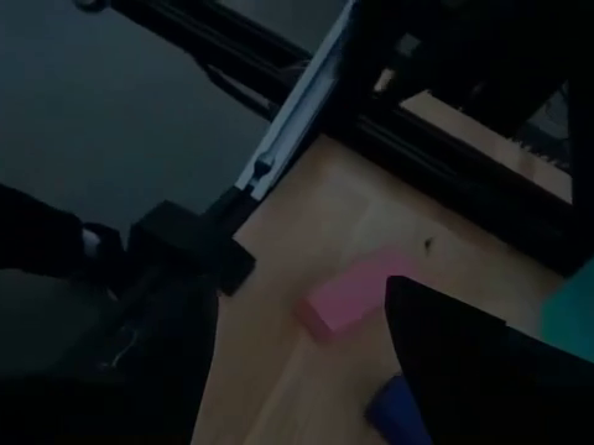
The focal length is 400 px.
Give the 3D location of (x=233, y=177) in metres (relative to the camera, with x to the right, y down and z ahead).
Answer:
(-0.041, -0.029, 0.254)

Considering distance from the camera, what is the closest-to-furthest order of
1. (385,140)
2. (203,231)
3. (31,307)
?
(31,307), (203,231), (385,140)

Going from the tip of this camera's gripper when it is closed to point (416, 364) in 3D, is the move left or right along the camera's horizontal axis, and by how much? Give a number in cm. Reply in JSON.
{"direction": "right", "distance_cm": 2.5}

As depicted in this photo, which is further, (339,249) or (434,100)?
(434,100)

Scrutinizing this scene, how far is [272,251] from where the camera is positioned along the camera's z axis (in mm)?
228

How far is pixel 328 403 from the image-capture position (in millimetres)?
181

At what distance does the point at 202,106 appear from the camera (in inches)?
11.63

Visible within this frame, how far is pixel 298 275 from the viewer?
8.78 inches

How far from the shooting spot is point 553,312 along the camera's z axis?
26.8 centimetres

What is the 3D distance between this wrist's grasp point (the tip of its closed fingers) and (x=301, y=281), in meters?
0.112

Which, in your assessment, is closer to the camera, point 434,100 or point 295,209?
point 295,209

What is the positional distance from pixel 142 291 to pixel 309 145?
0.178 metres

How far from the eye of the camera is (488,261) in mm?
297

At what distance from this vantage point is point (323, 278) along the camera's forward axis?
0.228 meters

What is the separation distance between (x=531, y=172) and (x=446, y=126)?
9.8 cm

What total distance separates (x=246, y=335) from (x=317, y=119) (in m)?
0.171

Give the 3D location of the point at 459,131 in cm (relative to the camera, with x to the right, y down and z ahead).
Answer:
(15.6, -8.8, 40.0)

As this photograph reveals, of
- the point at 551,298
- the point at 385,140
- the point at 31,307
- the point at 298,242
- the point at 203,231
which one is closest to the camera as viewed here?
the point at 31,307

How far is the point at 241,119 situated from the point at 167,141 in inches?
2.56

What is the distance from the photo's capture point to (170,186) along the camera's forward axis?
230 millimetres

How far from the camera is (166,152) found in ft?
0.818

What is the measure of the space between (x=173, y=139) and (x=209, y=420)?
0.576ft

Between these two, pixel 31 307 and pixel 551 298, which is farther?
pixel 551 298

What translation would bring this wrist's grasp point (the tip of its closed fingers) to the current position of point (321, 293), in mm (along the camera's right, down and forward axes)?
(10, 17, 95)

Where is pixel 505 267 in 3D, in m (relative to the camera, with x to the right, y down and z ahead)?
(0.148, 0.032, 0.299)

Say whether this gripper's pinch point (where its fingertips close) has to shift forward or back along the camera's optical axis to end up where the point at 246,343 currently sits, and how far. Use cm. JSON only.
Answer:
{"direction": "forward", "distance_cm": 7.5}

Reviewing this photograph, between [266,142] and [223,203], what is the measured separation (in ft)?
0.162
